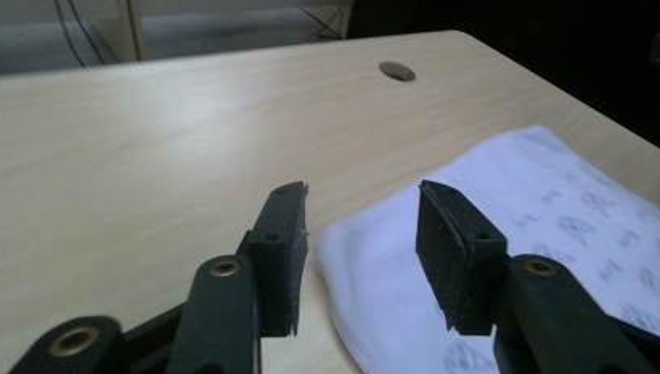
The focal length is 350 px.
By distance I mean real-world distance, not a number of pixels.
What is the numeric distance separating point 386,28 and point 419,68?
1.043 metres

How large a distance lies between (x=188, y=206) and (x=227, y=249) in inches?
1.71

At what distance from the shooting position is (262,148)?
28.9cm

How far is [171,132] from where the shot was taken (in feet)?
0.912

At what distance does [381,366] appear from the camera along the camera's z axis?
189 millimetres

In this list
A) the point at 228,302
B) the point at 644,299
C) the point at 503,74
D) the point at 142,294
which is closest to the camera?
the point at 228,302

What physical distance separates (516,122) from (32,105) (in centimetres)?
47.9

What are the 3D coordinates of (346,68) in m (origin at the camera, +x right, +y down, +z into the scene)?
(0.019, -0.143, 0.419)

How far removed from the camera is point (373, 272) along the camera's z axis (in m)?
0.229

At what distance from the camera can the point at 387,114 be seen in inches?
14.47

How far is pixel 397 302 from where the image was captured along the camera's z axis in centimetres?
21.8

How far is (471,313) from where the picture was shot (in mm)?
77

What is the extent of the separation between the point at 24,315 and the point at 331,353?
6.05 inches

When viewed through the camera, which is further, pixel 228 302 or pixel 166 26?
pixel 166 26

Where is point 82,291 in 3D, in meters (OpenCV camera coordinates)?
(-0.130, 0.055, 0.182)

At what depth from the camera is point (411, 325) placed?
8.25 inches

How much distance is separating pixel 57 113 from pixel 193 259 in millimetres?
173

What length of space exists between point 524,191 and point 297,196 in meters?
0.299

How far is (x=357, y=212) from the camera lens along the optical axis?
10.32 inches

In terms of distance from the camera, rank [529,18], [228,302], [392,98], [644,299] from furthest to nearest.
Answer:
[529,18] → [392,98] → [644,299] → [228,302]

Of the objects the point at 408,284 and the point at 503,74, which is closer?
the point at 408,284

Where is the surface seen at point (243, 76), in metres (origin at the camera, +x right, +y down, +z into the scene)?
(-0.089, -0.114, 0.357)
